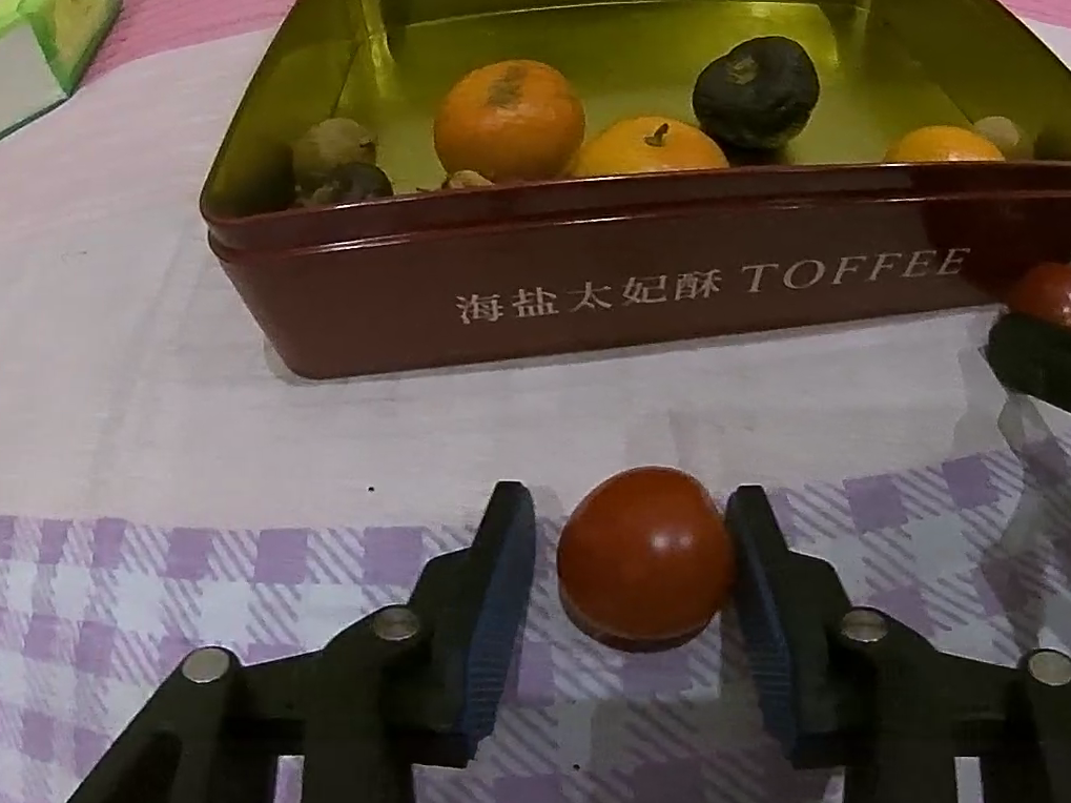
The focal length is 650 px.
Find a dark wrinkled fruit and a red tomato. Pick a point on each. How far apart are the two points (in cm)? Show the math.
Dark wrinkled fruit: pixel (755, 98), depth ~ 17.6 cm
Red tomato: pixel (643, 549), depth ~ 9.8 cm
Offset in the image plane ~ 10.7 cm
Depth offset = 17.6 - 9.8 = 7.8 cm
Distance = sqrt(offset in the image plane**2 + depth offset**2) = sqrt(10.7**2 + 7.8**2) = 13.2 cm
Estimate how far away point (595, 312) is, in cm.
13.8
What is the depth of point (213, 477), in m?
0.13
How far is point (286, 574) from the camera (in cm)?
11.5
